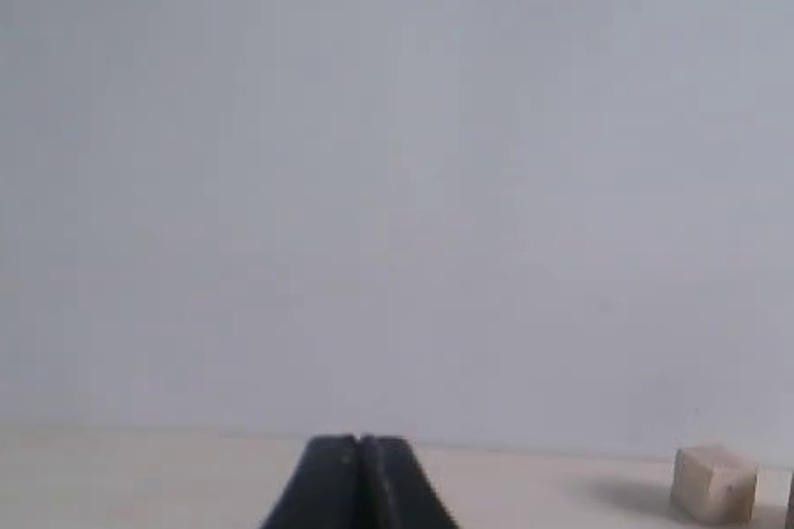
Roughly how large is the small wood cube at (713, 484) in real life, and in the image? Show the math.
True size: about 5.6 cm
Edges: (709, 524), (718, 445)
Size in the image = sqrt((718 - 709)^2 + (524 - 445)^2) = 80 px
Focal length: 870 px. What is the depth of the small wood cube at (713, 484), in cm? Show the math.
Distance = focal length * true size / size in the image = 870 * 5.6 / 80 = 60.9 cm
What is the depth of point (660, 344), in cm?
68.1
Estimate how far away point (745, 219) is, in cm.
65.2
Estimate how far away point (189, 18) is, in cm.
63.6
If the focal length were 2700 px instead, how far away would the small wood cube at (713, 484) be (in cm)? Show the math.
Distance = focal length * true size / size in the image = 2700 * 5.6 / 80 = 189.0 cm
